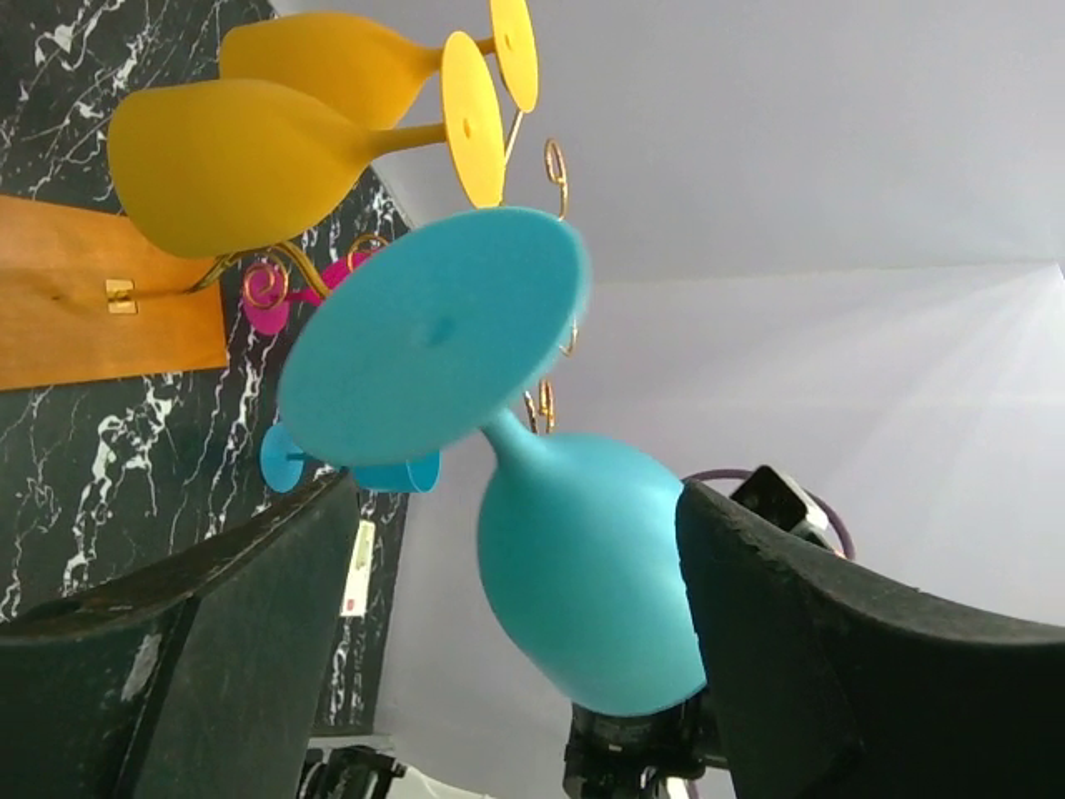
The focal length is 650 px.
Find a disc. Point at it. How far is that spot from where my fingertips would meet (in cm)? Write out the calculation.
Where the fingertips would meet: pixel (512, 487), depth ~ 14.9 cm
Disc: pixel (430, 340), depth ~ 13.9 cm
Forward = object depth - fingertip depth = 13.9 - 14.9 = -1.0 cm
Right of the fingertips ~ -1.7 cm
Down from the fingertips ~ -3.2 cm
Straight-line distance = sqrt(forward**2 + right**2 + down**2) = sqrt((-1.0)**2 + (-1.7)**2 + (-3.2)**2) = 3.8 cm
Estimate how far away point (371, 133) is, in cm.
29.9
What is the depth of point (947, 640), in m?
0.056
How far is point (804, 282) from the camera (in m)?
1.034
